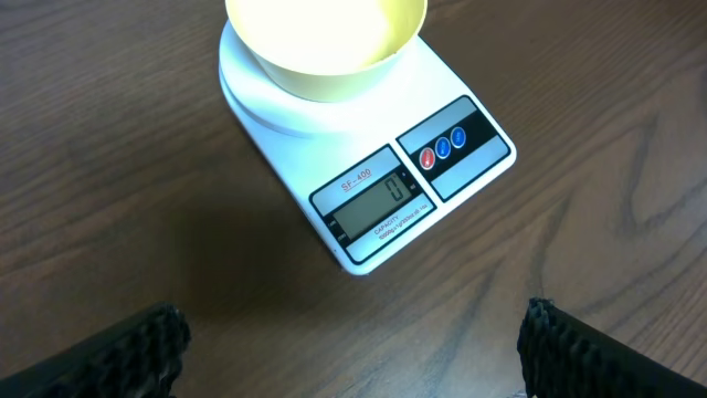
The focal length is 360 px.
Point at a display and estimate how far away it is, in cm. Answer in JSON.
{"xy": [367, 209], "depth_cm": 23.4}
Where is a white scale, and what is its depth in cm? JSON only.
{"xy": [381, 158], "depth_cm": 24.4}
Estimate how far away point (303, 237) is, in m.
0.24
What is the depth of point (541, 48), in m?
0.31
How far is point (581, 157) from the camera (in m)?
0.28
